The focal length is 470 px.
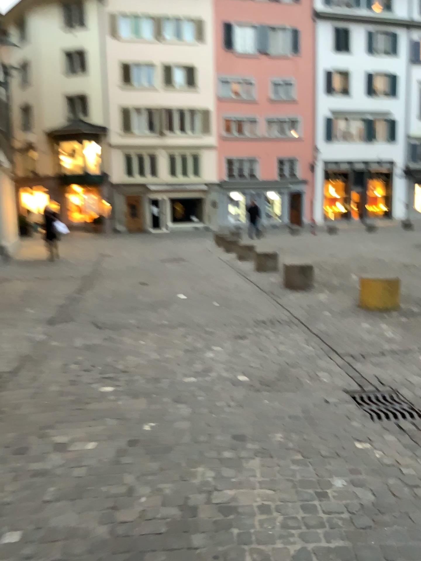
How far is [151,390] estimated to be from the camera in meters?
3.42

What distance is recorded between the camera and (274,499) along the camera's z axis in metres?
2.10

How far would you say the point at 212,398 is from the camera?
3.24 meters

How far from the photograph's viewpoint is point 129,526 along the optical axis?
76.5 inches

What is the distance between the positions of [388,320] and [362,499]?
3.17 meters

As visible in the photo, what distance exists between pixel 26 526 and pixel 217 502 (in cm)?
82

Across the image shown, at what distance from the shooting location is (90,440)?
2.72 metres

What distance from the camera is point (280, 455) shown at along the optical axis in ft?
8.11

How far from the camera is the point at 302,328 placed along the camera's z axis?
4848 millimetres

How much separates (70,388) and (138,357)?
2.47 feet

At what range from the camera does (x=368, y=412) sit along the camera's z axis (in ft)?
9.90

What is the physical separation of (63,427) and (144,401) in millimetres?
569

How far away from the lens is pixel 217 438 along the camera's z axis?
2674mm

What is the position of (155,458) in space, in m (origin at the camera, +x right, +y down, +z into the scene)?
(-0.29, 0.98, 2.49)

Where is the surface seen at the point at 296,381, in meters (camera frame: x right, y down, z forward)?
(0.66, 0.81, 3.56)

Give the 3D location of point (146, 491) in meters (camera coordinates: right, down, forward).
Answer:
(-0.29, 1.02, 2.19)
